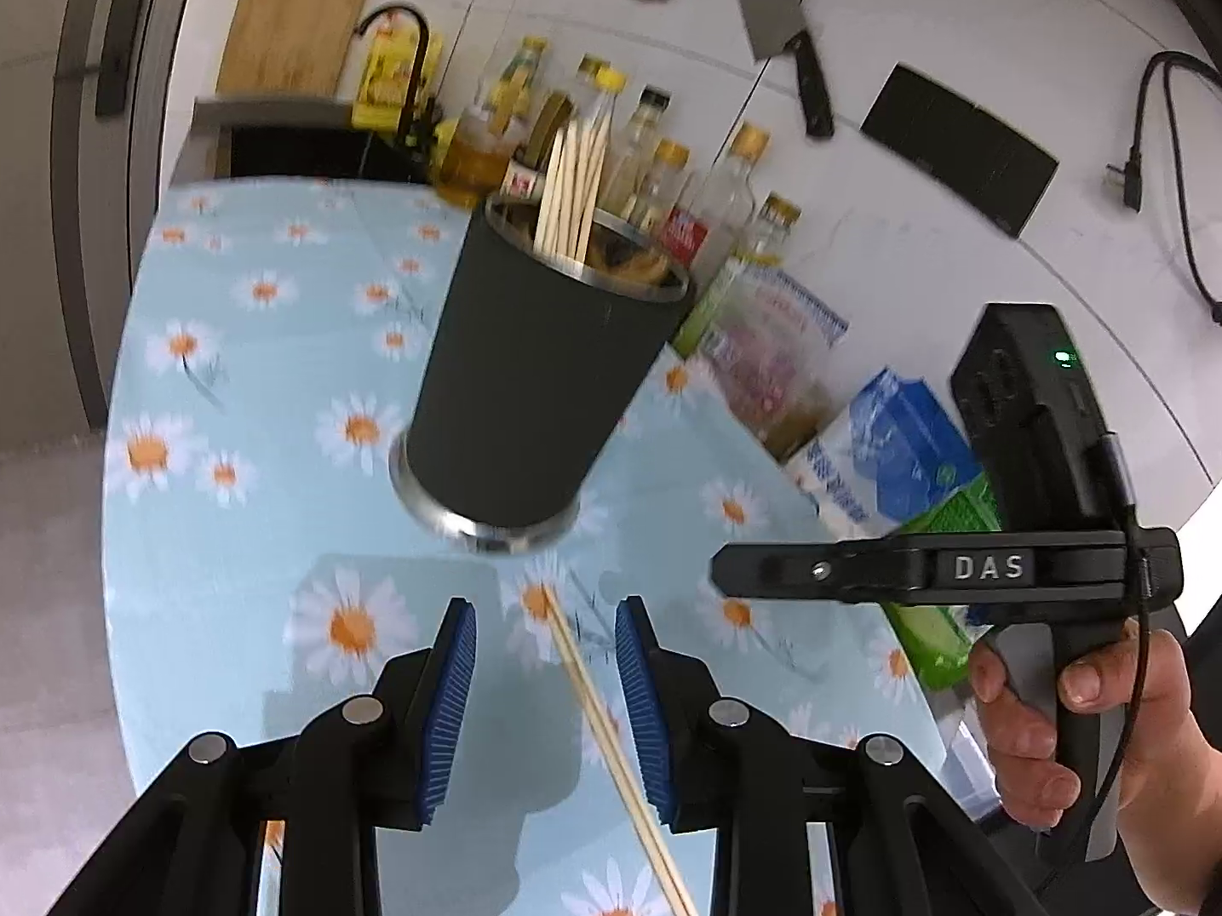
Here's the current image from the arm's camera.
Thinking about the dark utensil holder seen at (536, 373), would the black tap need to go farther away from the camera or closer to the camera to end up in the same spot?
closer
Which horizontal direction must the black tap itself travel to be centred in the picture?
right
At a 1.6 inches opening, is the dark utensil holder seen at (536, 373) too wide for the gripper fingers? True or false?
true
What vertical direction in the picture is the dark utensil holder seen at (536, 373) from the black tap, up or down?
down
